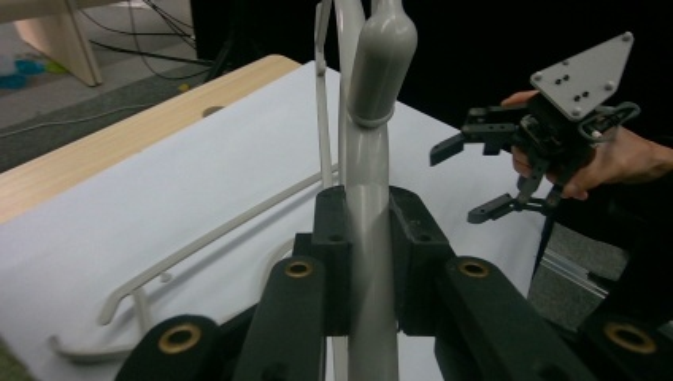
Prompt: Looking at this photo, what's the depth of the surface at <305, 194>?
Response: 0.455 m, roughly.

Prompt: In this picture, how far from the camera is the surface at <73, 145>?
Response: The surface at <73, 145> sits about 0.465 m away.

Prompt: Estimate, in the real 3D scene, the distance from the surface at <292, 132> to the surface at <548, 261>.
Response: Best guess: 1.079 m.

